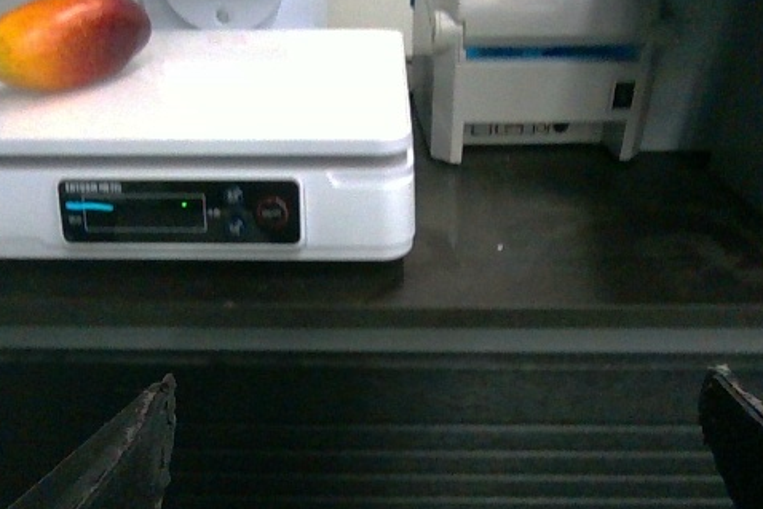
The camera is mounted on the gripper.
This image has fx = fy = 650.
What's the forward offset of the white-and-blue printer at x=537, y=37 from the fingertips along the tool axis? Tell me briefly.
Looks like 42.0 cm.
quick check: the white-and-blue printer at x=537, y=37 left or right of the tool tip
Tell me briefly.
Confirmed: right.
